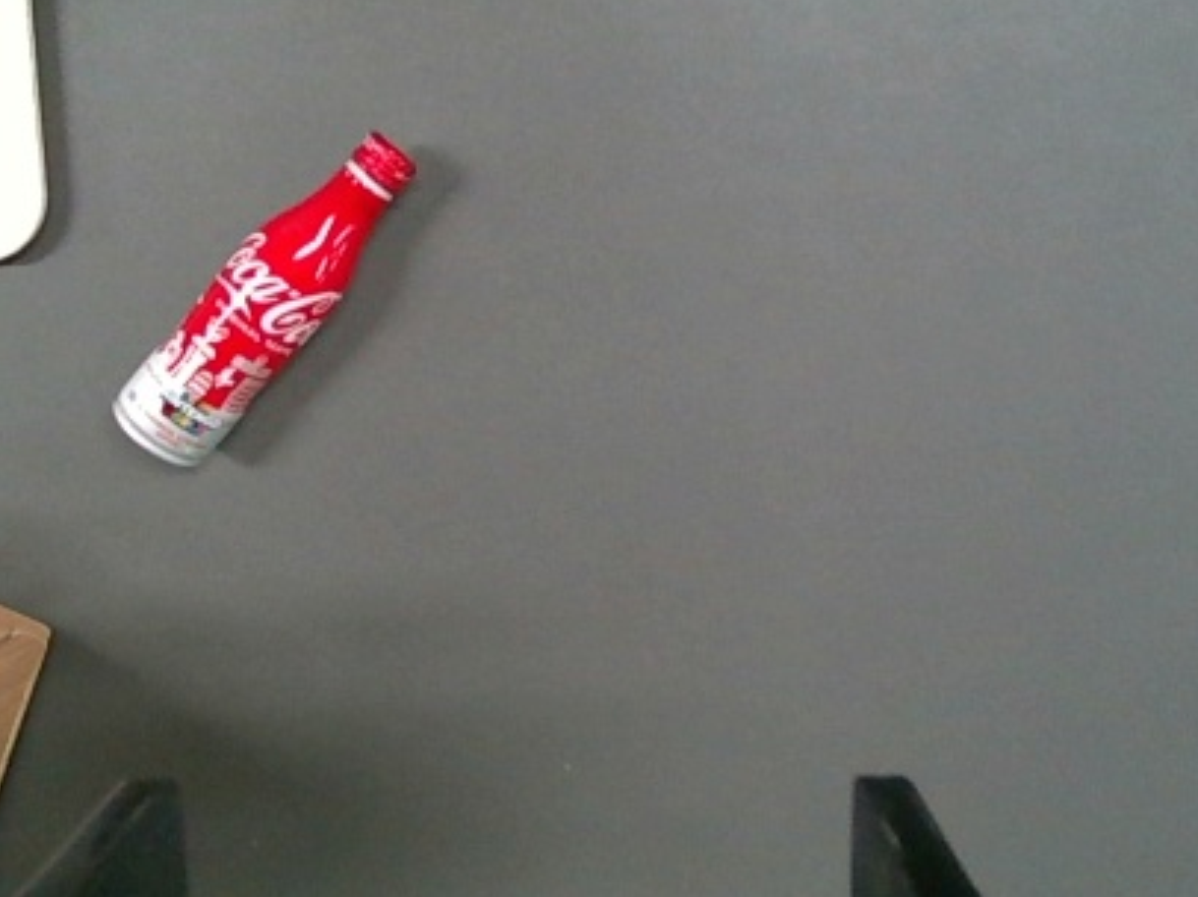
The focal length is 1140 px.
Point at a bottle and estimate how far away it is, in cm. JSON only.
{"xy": [272, 296], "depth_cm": 51.9}
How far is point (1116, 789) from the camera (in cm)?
59.0
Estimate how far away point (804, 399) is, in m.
0.569
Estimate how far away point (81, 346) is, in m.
0.583
